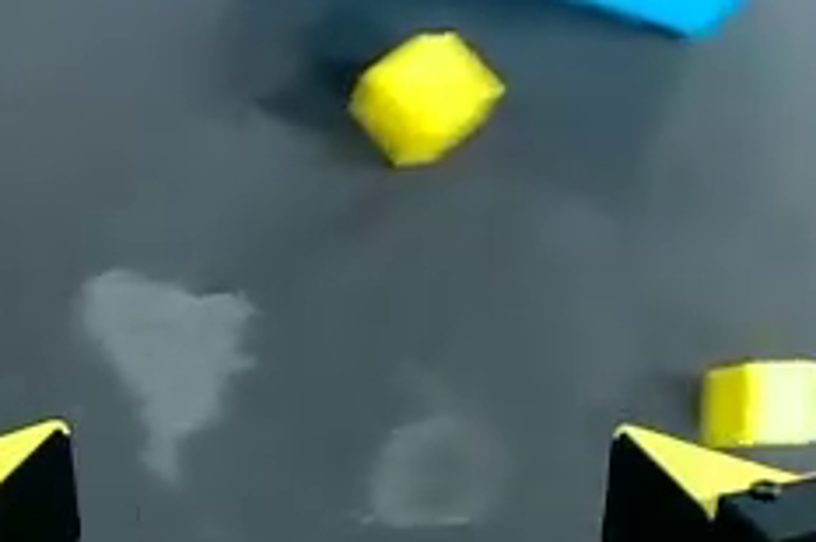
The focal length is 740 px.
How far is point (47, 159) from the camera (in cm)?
26.3
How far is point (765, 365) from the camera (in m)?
0.226
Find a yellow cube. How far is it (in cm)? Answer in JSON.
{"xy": [432, 85], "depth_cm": 25.2}
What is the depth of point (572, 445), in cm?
24.1
